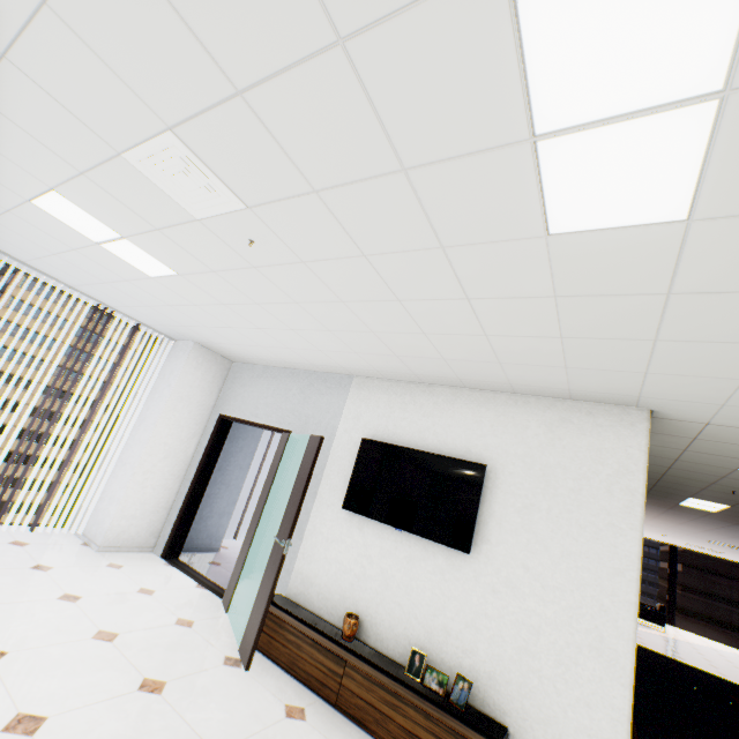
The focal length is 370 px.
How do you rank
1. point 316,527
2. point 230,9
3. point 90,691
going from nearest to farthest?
1. point 230,9
2. point 90,691
3. point 316,527

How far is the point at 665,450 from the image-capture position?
409cm

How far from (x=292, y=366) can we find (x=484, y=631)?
3.77 m

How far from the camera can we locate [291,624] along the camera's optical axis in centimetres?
346

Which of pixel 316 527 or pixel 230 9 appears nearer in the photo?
pixel 230 9

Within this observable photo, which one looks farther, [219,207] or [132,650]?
[132,650]

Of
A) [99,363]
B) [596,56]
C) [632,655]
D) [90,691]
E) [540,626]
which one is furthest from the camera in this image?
[99,363]

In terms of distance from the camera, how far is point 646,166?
49.8 inches

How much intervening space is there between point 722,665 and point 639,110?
48.0 ft

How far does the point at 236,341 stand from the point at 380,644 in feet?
12.4

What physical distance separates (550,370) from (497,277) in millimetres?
1298

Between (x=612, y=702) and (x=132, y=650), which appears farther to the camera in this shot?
(x=132, y=650)

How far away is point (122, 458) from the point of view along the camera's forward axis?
5.27 metres

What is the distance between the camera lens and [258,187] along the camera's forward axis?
6.32 feet

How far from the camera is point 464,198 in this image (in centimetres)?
161

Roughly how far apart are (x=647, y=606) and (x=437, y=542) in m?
14.1

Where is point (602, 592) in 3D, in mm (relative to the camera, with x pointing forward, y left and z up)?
(2826, -1780, -1709)

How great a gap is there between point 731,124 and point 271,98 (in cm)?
151

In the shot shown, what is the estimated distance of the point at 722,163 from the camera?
1.19m

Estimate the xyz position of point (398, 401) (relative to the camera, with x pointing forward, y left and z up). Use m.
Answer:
(4.36, -0.35, -0.37)

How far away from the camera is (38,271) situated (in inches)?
173

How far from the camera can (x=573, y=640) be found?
2.80 m

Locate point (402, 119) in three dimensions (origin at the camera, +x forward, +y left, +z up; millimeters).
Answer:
(1354, -121, 916)
